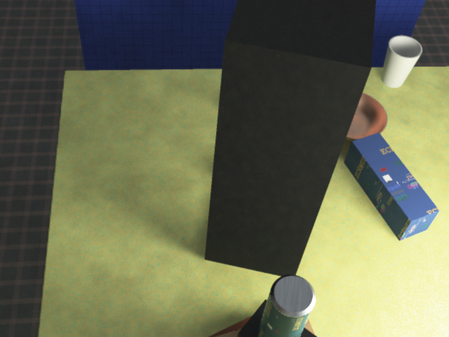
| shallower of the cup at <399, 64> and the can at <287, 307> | The can. |
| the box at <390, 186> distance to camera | 111.3cm. |
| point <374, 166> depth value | 114.0cm. |
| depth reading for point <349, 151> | 119.3cm. |
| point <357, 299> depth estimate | 104.5cm. |
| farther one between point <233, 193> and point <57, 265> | Point <57, 265>. |
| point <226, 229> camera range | 97.5cm. |
